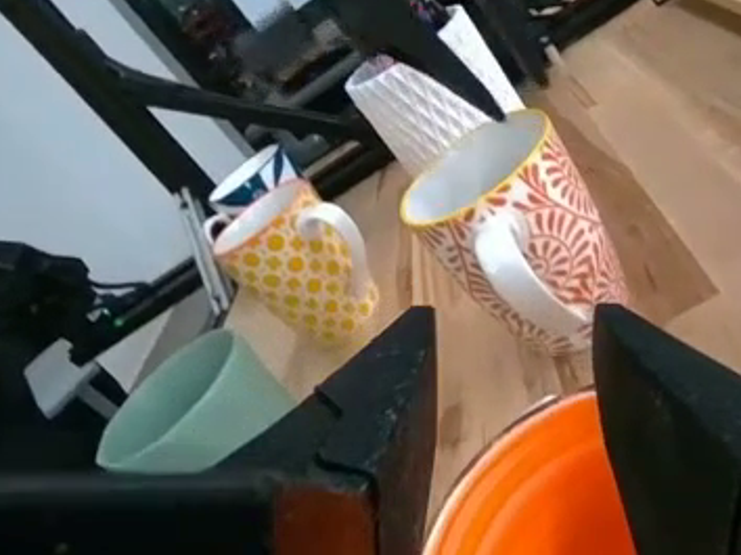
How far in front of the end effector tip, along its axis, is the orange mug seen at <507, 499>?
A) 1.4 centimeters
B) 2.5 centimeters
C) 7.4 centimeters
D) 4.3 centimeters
D
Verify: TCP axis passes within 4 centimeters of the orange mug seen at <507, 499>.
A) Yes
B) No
B
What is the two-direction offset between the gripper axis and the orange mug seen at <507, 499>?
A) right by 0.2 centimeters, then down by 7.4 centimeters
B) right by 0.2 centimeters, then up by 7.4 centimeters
A
